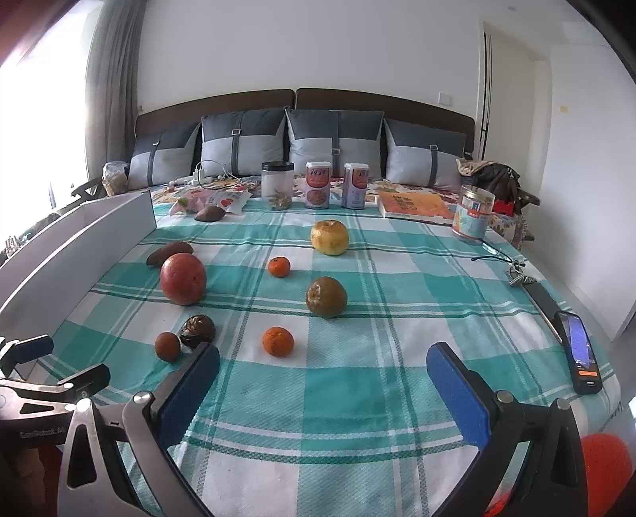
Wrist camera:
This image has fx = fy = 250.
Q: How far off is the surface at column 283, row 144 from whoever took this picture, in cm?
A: 131.0
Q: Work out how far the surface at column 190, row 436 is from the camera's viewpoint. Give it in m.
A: 0.152
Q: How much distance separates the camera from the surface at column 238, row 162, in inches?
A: 49.5
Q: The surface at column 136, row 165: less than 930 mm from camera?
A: No.
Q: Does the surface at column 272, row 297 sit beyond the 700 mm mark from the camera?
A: No.
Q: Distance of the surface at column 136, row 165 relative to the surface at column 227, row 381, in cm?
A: 174.9
